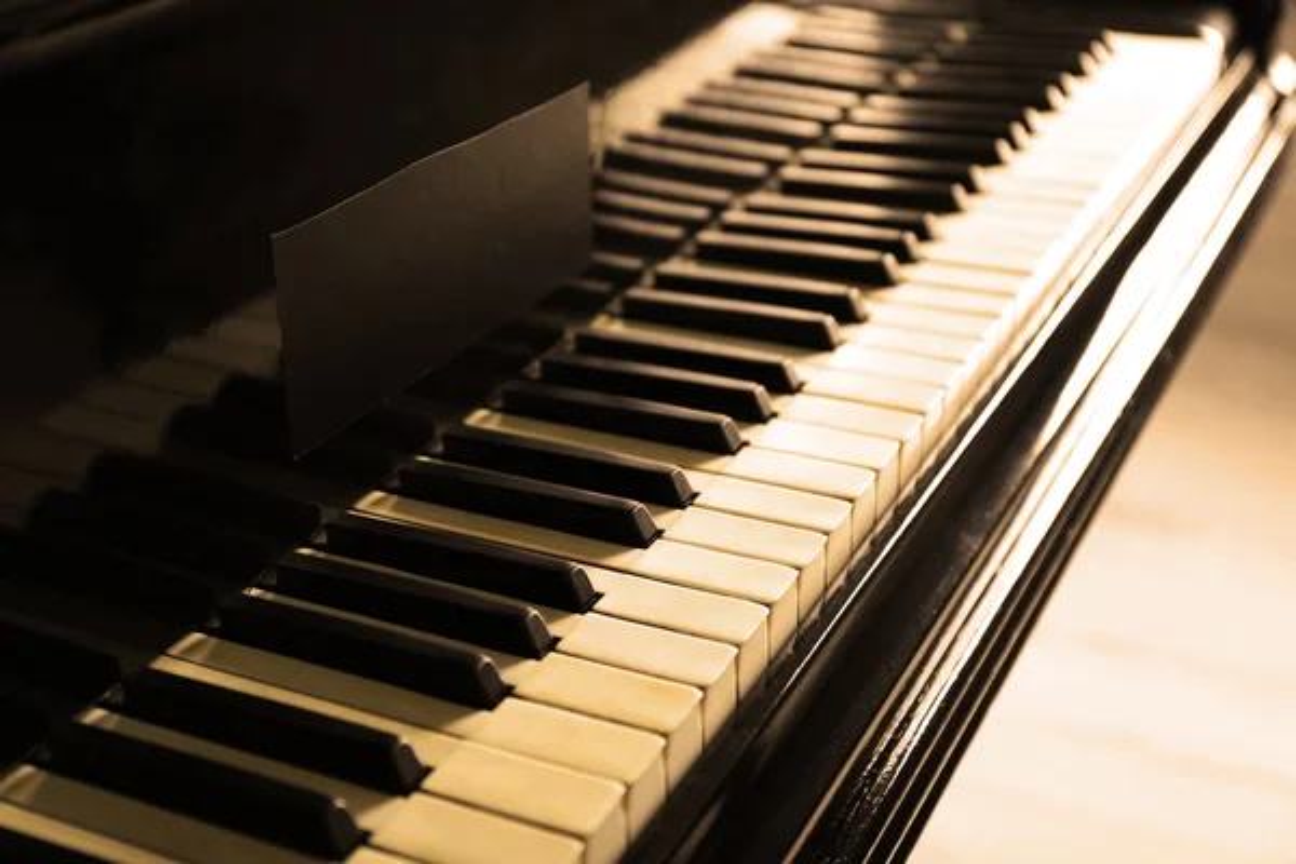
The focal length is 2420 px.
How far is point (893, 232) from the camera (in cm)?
97.9
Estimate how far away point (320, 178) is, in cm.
73.2
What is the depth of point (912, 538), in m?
0.810
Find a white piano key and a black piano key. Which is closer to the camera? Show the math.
White piano key: at (621, 558), depth ≈ 74.6 cm
Black piano key: at (273, 731), depth ≈ 65.8 cm
Depths: 65.8 < 74.6
Answer: black piano key
